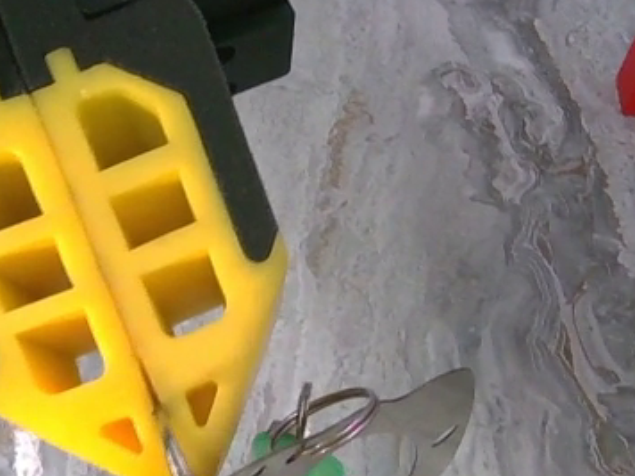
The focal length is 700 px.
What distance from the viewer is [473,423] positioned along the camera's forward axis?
0.958 ft

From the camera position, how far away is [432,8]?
1.460 feet

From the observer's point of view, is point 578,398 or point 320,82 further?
point 320,82

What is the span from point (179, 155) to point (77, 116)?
0.048ft

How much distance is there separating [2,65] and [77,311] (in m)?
0.04

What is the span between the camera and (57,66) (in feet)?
0.30

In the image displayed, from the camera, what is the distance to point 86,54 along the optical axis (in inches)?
3.66

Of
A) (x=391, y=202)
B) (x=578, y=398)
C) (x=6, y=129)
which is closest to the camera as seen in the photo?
(x=6, y=129)

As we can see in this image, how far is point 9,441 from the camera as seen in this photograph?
0.28 meters

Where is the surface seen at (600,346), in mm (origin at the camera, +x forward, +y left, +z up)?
(313, -119, -47)

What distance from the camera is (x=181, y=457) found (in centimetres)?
9.6

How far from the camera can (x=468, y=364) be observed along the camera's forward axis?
0.31 meters

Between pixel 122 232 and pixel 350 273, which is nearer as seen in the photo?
pixel 122 232

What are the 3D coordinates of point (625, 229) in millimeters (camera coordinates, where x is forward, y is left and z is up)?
(348, -143, 4)

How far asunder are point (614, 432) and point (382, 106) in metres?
0.20

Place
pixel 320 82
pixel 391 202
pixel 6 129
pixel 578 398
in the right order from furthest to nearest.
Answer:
1. pixel 320 82
2. pixel 391 202
3. pixel 578 398
4. pixel 6 129

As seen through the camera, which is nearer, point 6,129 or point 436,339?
point 6,129

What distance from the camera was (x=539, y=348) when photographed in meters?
0.31

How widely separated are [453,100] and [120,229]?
1.078 ft

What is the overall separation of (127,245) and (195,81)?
0.081 ft

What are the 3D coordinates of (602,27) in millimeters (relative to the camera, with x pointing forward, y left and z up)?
(432, -164, 122)

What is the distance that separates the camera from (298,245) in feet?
1.12

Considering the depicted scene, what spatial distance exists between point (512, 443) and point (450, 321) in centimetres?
5.8
